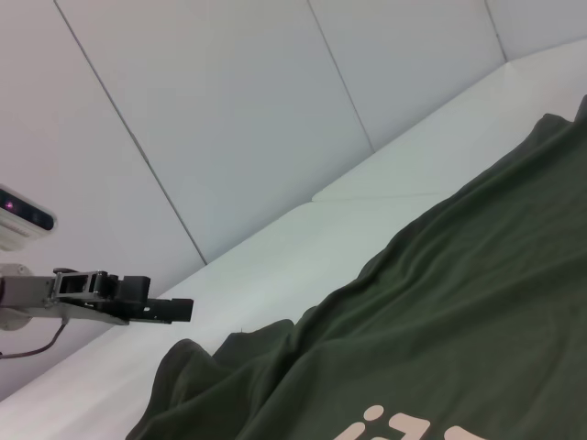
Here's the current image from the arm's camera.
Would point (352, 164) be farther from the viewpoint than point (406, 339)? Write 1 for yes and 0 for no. 1
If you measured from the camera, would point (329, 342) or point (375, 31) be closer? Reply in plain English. Comparing how far point (329, 342) and point (375, 31) are from the camera, the nearer is point (329, 342).
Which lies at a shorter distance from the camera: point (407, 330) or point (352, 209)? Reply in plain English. In the depth comparison of point (407, 330) and point (352, 209), the closer one is point (407, 330).
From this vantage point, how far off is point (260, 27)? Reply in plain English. The camera is separated from point (260, 27) by 36.5 in.
